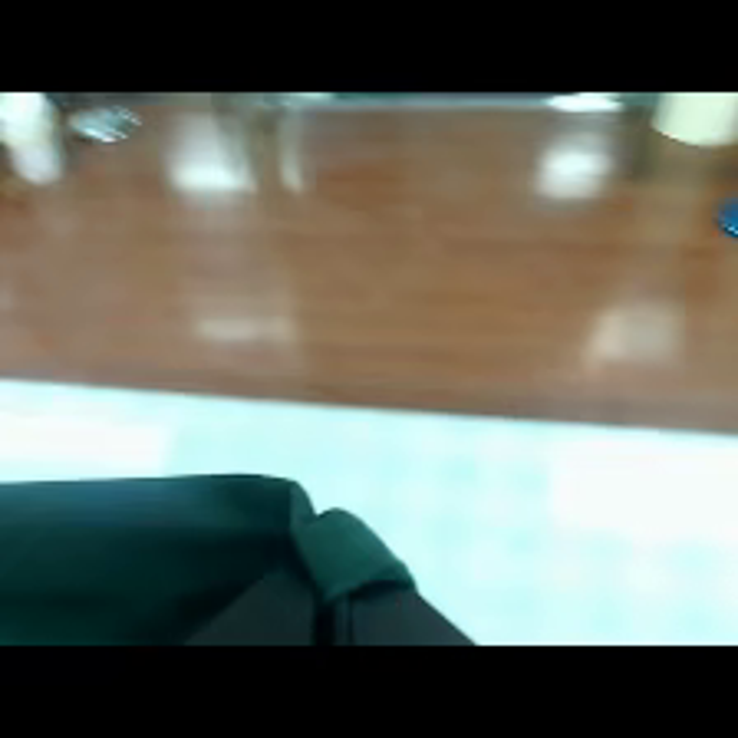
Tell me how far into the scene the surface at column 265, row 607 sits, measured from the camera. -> Roughly 147mm.
